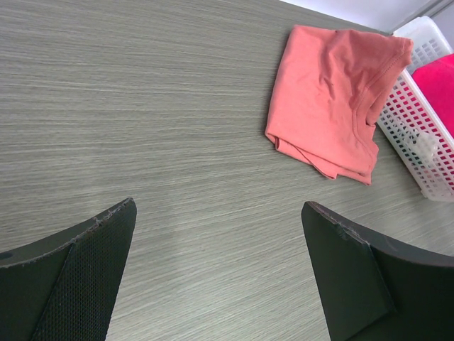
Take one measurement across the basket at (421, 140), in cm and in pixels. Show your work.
Real size ≈ 31.6 cm
Opposite edges: (413, 20), (416, 181)
Size in pixels = √((416 - 413)² + (181 - 20)²) = 161 px
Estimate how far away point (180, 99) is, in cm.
34.4
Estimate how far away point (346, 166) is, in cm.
44.0
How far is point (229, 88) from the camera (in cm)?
39.0
